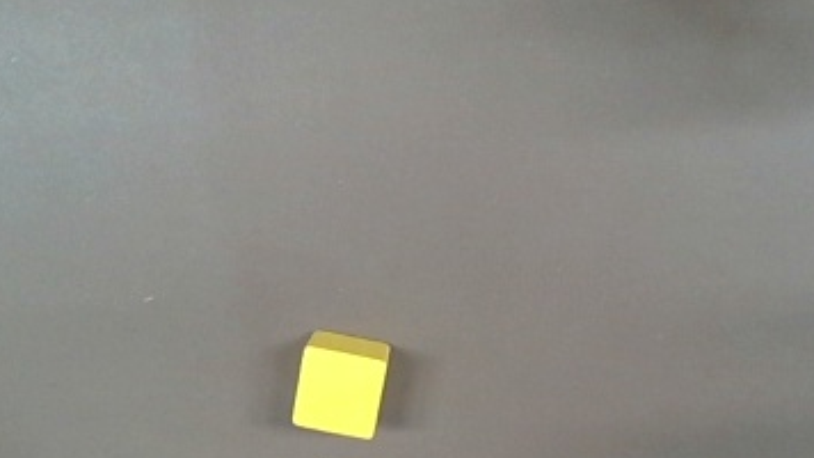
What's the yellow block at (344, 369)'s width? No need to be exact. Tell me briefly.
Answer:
Looks like 2 in.
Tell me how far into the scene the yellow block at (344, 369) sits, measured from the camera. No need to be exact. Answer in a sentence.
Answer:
That's 21 in.
